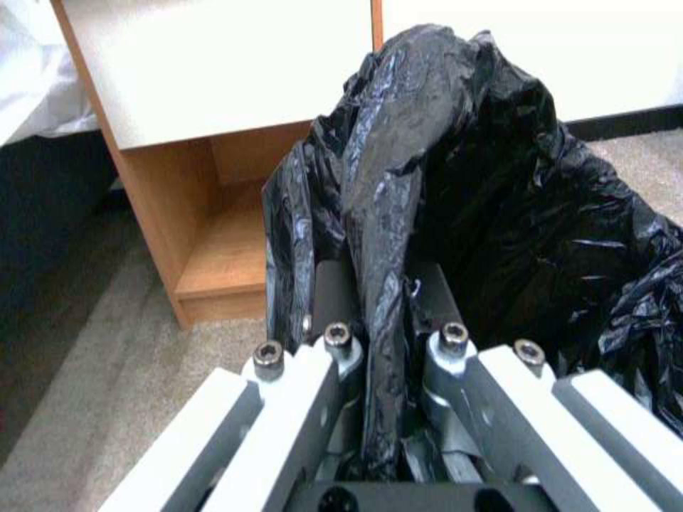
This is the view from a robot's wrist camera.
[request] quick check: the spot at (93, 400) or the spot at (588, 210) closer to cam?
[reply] spot at (588, 210)
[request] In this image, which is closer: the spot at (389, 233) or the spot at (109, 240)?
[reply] spot at (389, 233)
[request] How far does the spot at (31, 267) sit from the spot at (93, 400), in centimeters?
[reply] 18.8
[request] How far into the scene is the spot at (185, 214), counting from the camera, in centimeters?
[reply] 66.1
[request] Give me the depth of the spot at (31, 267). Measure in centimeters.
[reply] 48.5
